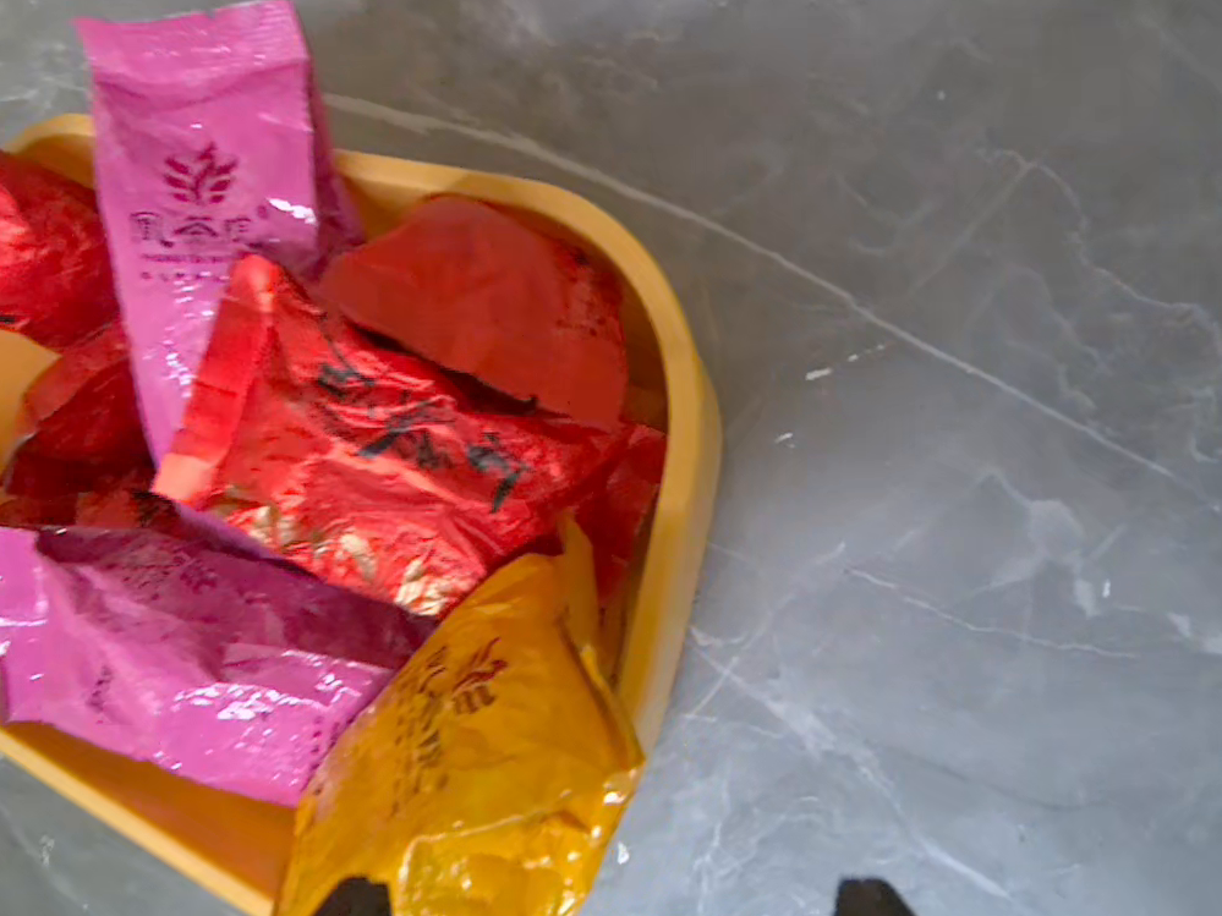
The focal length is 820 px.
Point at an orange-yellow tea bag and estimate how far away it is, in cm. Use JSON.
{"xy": [478, 777], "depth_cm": 13.5}
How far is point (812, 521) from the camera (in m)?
0.213
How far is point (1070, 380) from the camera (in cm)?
19.3
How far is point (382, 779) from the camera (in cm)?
15.3
